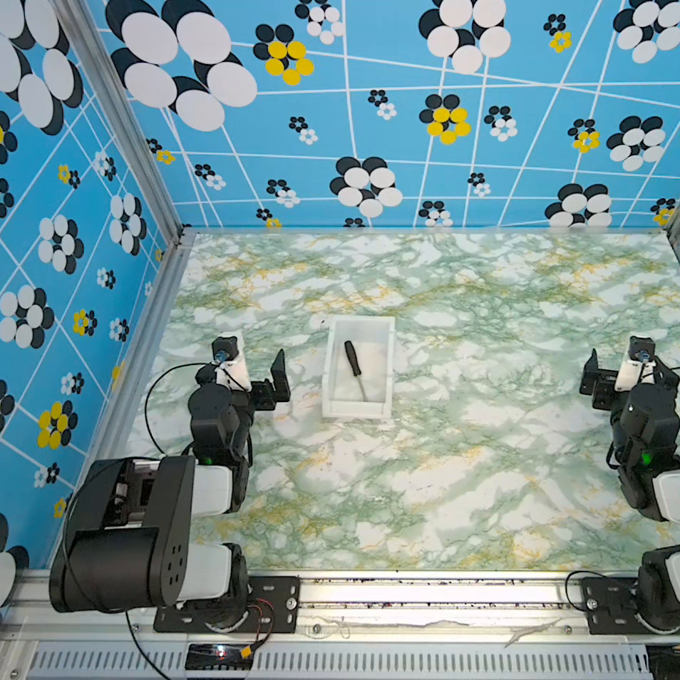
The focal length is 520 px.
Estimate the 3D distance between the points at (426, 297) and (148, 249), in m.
0.634
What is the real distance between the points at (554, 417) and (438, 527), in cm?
28.2
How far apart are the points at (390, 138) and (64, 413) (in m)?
0.778
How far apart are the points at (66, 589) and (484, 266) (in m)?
0.913
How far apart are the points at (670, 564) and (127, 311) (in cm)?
105.0
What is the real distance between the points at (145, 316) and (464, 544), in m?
0.795
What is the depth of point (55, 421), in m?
0.857
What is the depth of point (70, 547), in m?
0.440
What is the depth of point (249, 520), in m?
0.827
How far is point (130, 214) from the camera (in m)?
1.099
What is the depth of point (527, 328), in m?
1.057
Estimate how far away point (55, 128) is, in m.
0.847
